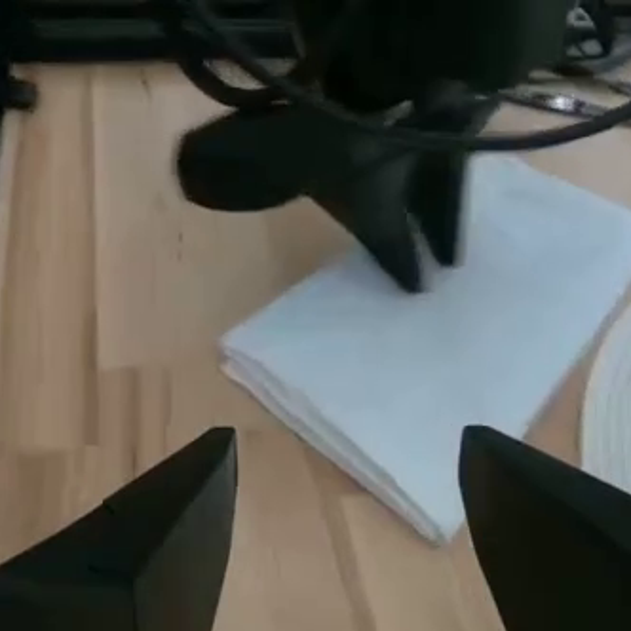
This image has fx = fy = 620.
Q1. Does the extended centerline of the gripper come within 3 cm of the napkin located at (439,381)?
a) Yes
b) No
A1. b)

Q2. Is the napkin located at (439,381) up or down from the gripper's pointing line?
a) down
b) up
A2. a)

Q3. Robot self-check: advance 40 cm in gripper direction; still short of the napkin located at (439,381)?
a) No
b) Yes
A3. a)

